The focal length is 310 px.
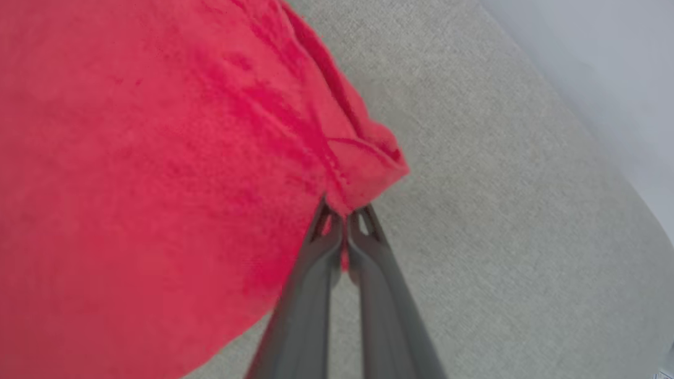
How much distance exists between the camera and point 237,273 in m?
0.179

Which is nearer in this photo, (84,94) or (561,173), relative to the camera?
(84,94)

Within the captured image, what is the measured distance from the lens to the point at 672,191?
1.225 ft

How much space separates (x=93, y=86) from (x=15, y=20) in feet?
0.165

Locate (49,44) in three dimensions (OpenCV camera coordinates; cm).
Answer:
(-15.2, -7.7, 15.2)

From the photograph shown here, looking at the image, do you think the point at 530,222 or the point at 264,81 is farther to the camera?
the point at 530,222

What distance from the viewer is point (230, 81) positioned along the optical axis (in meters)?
0.165

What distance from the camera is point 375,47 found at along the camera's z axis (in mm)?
193

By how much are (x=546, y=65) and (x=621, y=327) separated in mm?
291

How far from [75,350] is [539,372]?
320 millimetres

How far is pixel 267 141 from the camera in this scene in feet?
0.570

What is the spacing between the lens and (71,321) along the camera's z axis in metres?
0.163

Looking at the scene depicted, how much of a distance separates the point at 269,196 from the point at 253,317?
7.3cm

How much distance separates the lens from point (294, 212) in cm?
17.7

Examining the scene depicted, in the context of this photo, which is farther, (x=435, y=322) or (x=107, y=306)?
(x=435, y=322)

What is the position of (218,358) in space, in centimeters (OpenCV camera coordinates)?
(-7.2, 10.2, 18.7)

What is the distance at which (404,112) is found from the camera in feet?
0.651

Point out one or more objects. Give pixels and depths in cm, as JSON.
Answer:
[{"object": "garment", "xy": [101, 143], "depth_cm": 16.3}, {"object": "pale wall", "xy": [625, 51], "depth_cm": 28.3}]
